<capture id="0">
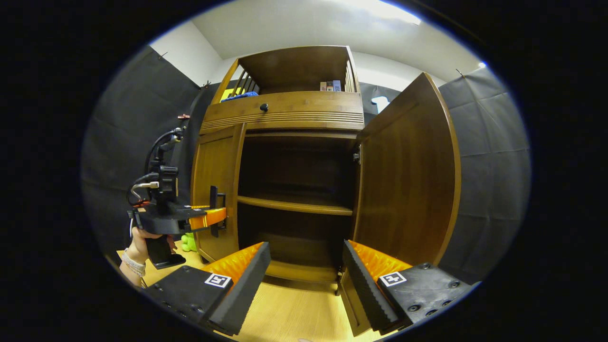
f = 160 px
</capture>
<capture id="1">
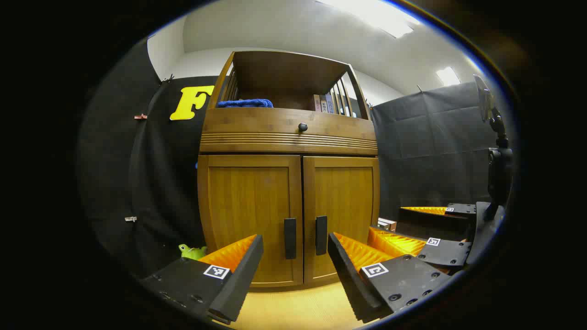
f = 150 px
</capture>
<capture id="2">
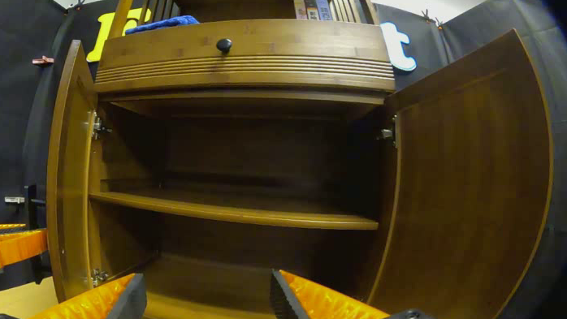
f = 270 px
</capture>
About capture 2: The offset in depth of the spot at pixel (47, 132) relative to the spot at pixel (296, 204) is 183 millimeters.
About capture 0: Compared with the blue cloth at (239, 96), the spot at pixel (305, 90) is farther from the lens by 341 millimeters.
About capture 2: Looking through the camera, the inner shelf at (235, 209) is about 442 millimeters away.
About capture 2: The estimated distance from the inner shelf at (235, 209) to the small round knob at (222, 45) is 324 millimeters.
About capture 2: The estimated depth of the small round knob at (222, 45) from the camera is 393 millimeters.
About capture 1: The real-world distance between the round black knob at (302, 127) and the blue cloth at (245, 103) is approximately 219 millimeters.
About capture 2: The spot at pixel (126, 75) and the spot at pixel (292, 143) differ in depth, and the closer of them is the spot at pixel (126, 75).
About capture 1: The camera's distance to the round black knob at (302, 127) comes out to 390 millimeters.
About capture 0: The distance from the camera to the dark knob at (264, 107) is 406 millimeters.
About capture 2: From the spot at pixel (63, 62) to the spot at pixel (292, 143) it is 1114 millimeters.
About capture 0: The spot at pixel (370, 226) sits 249 millimeters from the camera.
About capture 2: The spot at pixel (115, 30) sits 454 millimeters from the camera.
